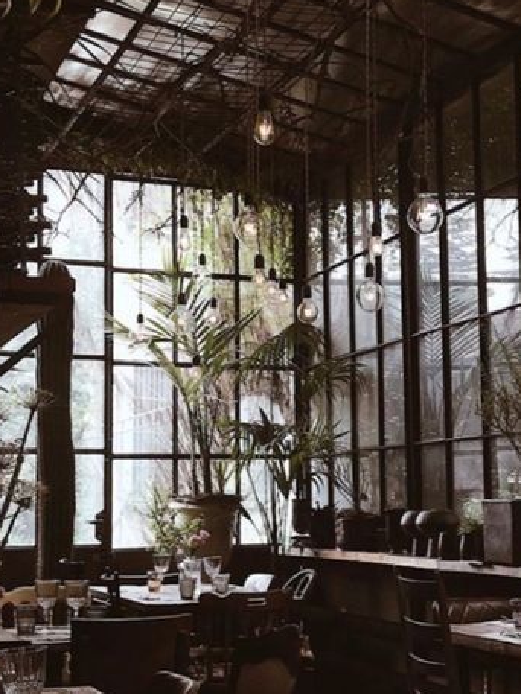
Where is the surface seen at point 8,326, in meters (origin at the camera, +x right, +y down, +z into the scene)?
(-1.43, -0.11, 6.92)

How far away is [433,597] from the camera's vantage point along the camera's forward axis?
14.3 ft

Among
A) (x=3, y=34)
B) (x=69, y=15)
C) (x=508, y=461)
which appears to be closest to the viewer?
(x=3, y=34)

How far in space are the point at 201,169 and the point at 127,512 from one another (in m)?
3.02

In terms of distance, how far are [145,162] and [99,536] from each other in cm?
324

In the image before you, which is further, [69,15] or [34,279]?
[34,279]

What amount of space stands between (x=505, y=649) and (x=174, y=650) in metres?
1.18

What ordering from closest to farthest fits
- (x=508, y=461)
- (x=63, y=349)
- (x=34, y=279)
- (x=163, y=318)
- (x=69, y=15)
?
(x=69, y=15) < (x=34, y=279) < (x=508, y=461) < (x=63, y=349) < (x=163, y=318)

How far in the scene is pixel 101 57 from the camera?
31.9ft

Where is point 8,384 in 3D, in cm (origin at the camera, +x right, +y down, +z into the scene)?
(-204, 31, 980)

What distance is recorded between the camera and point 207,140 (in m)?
10.6

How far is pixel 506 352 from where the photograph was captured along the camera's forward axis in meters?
7.07

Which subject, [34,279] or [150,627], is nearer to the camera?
[150,627]

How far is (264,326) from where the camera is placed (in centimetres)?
1074

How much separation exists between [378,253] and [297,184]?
405cm

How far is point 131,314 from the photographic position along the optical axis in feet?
34.5

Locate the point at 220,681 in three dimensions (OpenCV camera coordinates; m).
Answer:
(-0.21, 1.71, 5.97)

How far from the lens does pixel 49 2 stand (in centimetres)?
446

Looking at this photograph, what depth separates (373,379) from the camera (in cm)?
902

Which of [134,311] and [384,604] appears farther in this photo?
[134,311]

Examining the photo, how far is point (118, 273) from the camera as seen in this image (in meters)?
10.6

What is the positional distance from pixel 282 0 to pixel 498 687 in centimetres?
456

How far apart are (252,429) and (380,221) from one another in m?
2.03
